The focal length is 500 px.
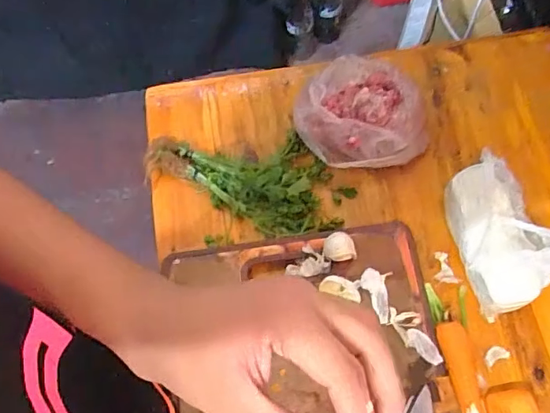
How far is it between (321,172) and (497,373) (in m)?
0.309

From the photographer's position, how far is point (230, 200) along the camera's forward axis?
0.621m

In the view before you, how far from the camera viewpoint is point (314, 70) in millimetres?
703

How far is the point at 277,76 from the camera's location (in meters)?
0.703

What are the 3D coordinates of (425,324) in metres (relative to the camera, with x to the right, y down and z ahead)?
(0.170, 0.133, 0.565)

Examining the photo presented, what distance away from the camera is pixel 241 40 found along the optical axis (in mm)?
1387

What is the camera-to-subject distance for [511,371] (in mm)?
556

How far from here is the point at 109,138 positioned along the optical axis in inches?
60.48

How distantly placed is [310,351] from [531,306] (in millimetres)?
443

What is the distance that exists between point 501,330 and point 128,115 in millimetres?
1263

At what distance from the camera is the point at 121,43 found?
1.376 meters

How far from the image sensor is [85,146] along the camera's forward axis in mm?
1551

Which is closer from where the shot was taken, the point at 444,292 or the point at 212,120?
the point at 444,292

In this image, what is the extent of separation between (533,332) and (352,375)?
0.433 metres

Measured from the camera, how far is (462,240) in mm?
537

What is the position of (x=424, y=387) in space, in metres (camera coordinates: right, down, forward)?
(0.160, 0.194, 0.538)

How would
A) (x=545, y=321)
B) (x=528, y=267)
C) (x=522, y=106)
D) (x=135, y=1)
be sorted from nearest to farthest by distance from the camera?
(x=528, y=267) < (x=545, y=321) < (x=522, y=106) < (x=135, y=1)

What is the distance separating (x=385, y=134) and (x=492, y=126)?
0.162 metres

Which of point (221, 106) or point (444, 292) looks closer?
point (444, 292)

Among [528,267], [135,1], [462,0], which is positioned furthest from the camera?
[135,1]

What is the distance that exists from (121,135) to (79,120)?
151 millimetres

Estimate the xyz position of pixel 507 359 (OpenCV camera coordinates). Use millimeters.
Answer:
(259, 170, 560)

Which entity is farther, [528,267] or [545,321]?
[545,321]
